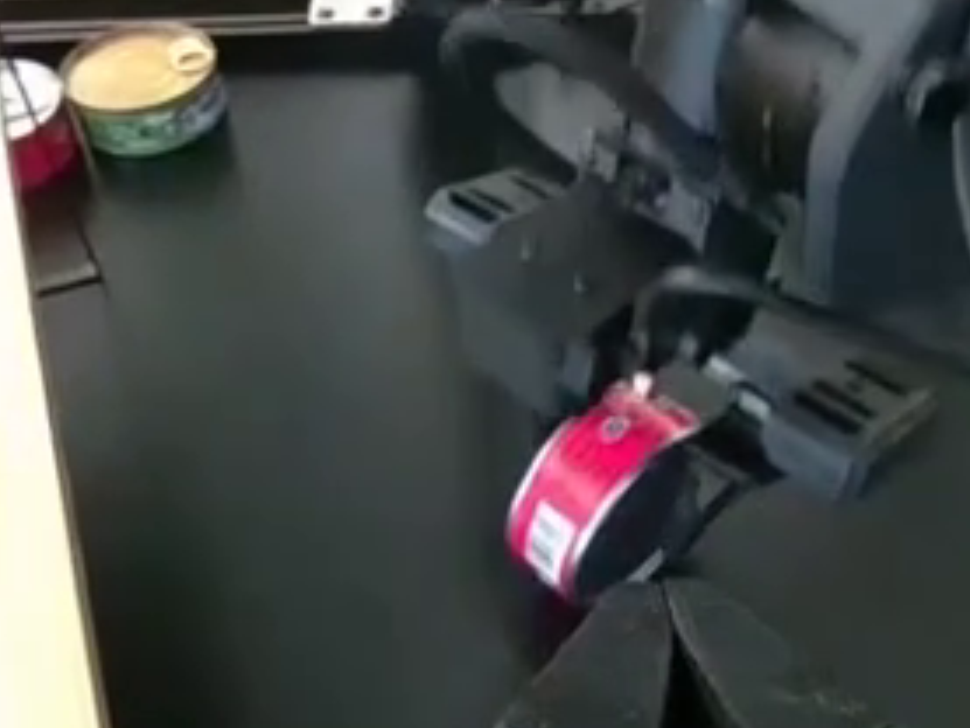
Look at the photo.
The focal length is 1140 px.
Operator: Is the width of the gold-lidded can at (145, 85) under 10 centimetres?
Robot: Yes.
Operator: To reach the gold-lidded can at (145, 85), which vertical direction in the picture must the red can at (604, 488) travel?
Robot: Up.
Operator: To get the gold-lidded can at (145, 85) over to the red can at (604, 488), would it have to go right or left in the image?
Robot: Right.
